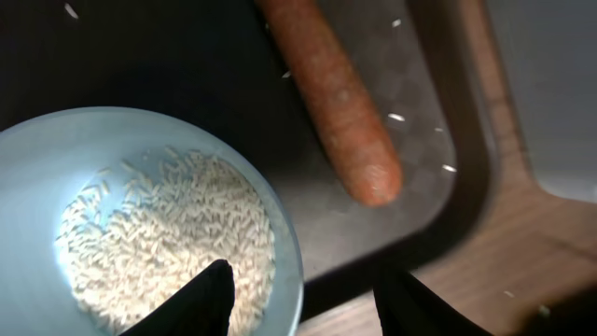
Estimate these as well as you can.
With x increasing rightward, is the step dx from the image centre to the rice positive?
no
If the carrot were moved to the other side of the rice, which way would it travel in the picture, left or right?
left
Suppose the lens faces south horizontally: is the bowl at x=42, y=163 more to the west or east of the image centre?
east
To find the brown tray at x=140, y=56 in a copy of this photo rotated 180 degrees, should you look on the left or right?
right
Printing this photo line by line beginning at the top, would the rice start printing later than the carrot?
yes
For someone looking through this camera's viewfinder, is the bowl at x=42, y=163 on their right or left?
left
